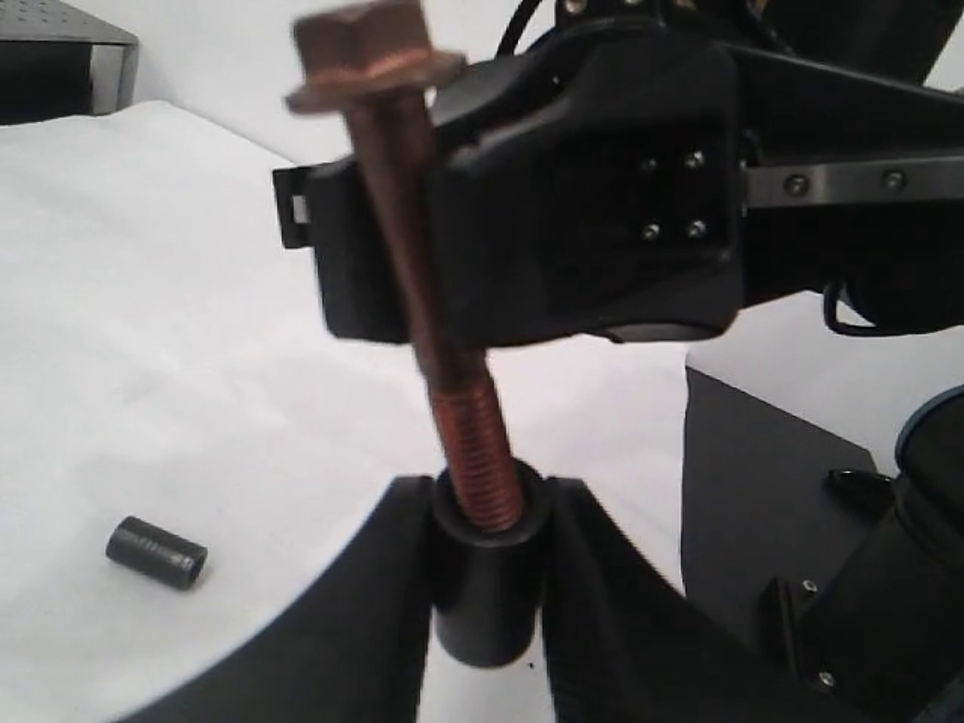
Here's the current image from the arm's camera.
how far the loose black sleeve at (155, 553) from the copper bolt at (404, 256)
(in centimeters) 24.7
